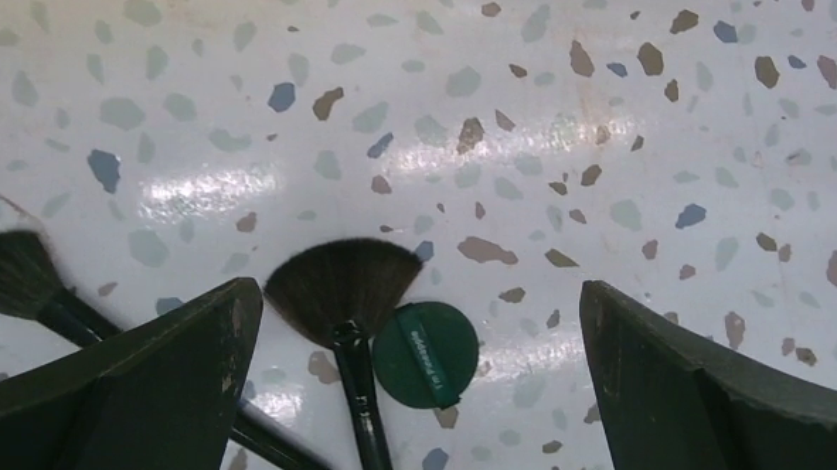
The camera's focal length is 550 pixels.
Which of the plain brush at (26, 288) and the green disc at (426, 350) has the smaller distance to the fingertips? Return JSON. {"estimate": "green disc"}
